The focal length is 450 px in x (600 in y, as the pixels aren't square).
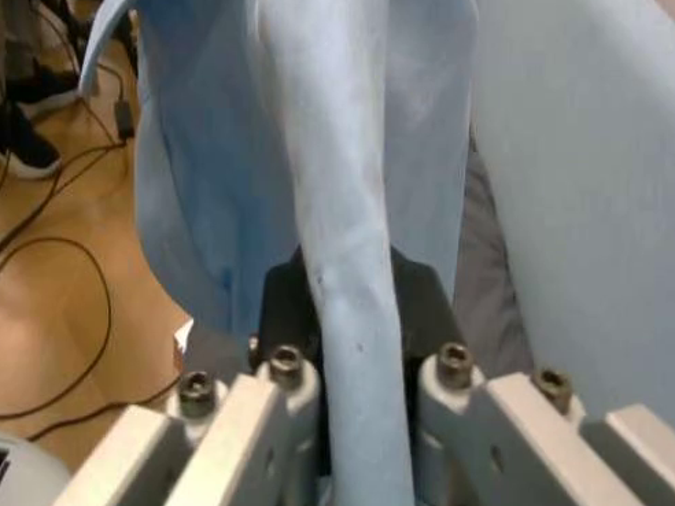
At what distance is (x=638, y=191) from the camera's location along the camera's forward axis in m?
0.72

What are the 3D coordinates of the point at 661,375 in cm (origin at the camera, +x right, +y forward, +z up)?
(42.4, 61.8, -12.1)

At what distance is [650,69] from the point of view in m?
0.74

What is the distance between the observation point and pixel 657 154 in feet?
2.28

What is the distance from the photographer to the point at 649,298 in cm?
64.7

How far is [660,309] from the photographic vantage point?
631 mm

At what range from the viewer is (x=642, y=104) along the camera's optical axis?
732 mm

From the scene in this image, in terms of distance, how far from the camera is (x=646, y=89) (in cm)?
72.8

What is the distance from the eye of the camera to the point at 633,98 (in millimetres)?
745

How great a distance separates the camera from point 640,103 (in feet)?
2.42

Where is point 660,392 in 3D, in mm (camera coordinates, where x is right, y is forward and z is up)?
(418, 610, -137)

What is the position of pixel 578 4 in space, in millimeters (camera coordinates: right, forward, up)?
(448, 877, 348)

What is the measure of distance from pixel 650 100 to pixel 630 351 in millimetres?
293
